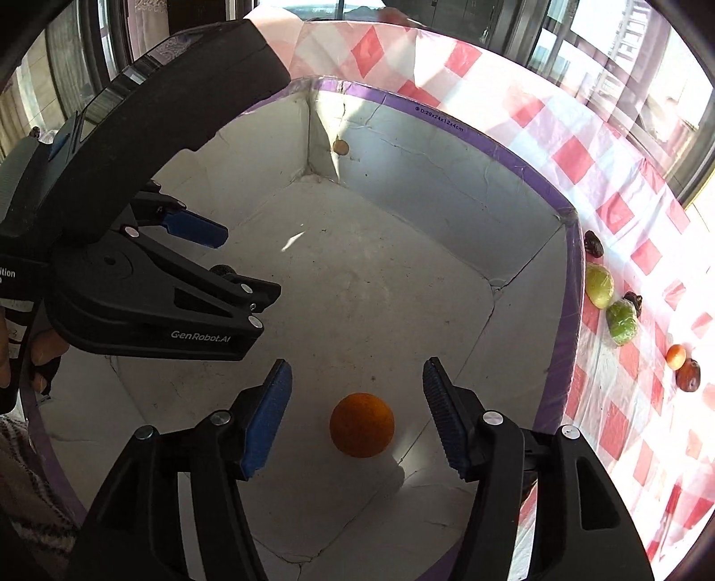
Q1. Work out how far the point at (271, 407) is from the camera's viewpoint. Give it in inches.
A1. 3.5 in

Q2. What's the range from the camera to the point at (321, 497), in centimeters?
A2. 15.1 cm

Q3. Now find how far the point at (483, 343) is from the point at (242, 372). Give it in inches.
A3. 7.4 in

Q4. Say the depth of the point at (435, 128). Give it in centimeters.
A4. 17.8 cm

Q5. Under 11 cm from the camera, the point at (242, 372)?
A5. no

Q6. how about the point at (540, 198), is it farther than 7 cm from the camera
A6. yes

